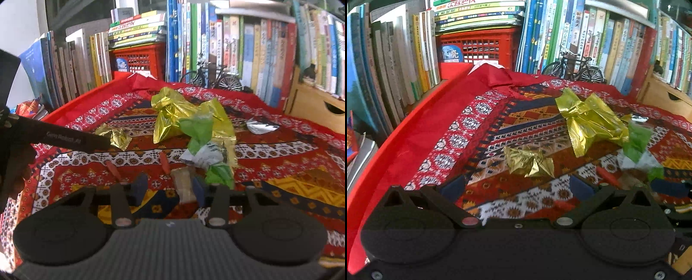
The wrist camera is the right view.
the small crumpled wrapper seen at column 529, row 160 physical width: 0.035 m.
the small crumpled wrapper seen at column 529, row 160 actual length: 0.066 m.
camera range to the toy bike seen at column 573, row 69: 0.380 m.
